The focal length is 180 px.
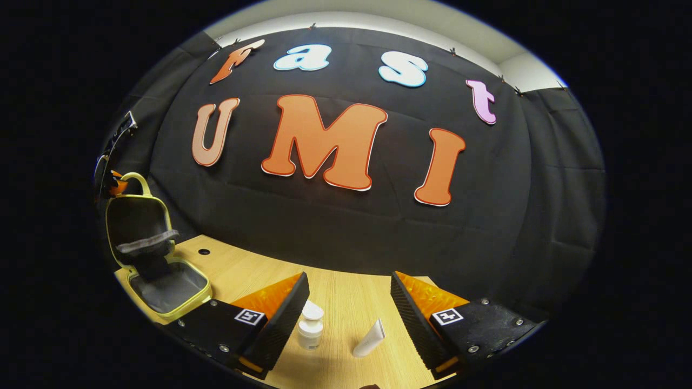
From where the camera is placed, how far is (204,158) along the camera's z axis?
500mm

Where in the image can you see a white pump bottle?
[310,330]

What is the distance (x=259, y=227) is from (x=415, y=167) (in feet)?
2.033

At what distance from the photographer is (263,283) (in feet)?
1.536

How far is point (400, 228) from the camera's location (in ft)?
1.961

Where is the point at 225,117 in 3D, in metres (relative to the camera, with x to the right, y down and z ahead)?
(-0.476, -0.362, 0.473)

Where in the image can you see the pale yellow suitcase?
(172, 307)

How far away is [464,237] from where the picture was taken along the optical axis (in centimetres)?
61.5

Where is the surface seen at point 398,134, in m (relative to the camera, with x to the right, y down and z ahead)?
(0.168, -0.244, 0.520)

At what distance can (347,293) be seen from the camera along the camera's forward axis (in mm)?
528

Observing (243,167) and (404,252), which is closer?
(243,167)

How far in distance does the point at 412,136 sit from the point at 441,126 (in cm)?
14.6

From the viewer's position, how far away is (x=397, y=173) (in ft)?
1.803

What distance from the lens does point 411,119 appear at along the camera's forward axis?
510 mm

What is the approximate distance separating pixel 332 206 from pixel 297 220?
13.9 centimetres

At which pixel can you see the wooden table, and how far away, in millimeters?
(254, 273), 514 millimeters

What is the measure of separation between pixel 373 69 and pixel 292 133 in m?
0.420

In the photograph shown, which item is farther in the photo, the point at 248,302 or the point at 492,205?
the point at 492,205

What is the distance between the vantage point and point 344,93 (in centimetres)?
48.7

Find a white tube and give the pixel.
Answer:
(370, 338)
